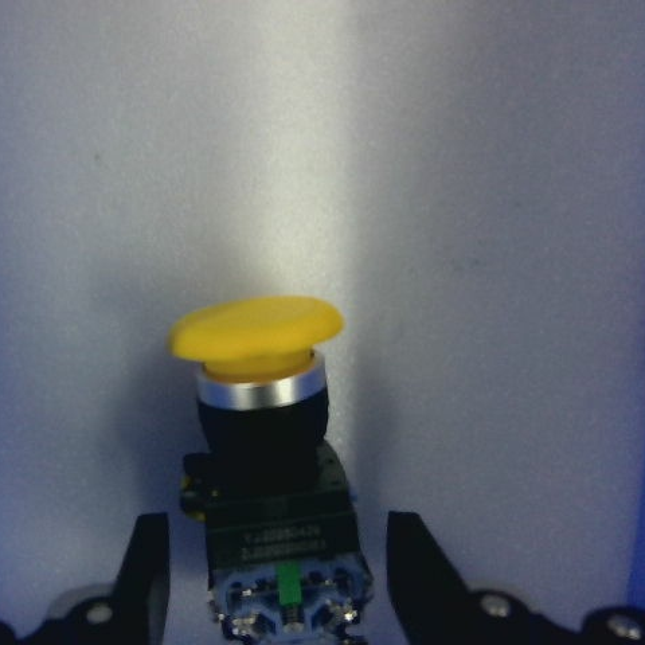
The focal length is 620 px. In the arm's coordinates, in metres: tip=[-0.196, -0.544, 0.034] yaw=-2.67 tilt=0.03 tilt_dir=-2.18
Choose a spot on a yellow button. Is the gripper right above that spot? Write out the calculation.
Yellow button: pixel (260, 339)
Going straight down, the gripper lands at: (277, 547)
Offset right in the picture ≈ -0.004 m
Offset up in the picture ≈ 0.057 m
Picture right, in the arm's axes = (cos(yaw), sin(yaw)) = (cos(-2.67), sin(-2.67)) = (-0.891, -0.454)
Picture up, in the arm's axes = (-sin(yaw), cos(yaw)) = (0.454, -0.891)
Move = offset right × picture right + offset up × picture up = -0.004 × (-0.891, -0.454) + 0.057 × (0.454, -0.891) = (0.029, -0.049) m
Goal = tip + move = (-0.196, -0.544) + (0.029, -0.049) = (-0.167, -0.593) m
Distance to move = √(0.029² + (-0.049)²) = 0.057 m
Lined up (within 0.02 m)? 0.057 ≥ 0.02, so no
